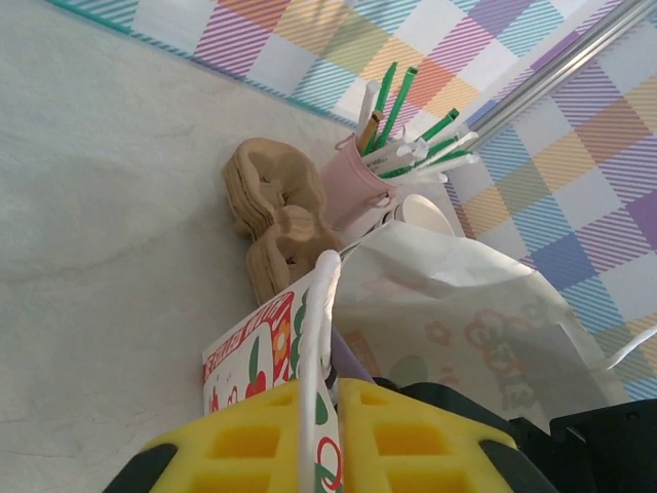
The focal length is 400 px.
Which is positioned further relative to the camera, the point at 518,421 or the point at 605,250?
the point at 605,250

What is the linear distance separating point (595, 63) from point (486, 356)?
2.480 feet

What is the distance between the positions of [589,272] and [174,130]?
28.11 inches

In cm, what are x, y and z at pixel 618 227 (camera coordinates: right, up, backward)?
(50.6, 3.5, -68.2)

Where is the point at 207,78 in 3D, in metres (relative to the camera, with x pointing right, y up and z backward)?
(-0.166, 0.245, -0.582)

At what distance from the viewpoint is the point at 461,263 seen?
223mm

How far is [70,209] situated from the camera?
368mm

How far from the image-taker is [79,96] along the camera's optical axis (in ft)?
1.427

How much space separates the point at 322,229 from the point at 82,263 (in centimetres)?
23.4

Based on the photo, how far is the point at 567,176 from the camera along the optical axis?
2.479 ft

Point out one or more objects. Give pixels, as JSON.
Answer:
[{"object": "bag handle", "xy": [316, 299]}]

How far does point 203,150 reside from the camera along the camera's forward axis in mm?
506

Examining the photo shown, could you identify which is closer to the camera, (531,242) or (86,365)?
(86,365)

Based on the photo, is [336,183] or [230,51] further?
[230,51]

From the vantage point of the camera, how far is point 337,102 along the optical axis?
745 millimetres

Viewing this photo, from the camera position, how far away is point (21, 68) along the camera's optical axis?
0.409 meters

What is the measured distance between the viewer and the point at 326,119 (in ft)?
2.427

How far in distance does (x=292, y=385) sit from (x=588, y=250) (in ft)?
2.596
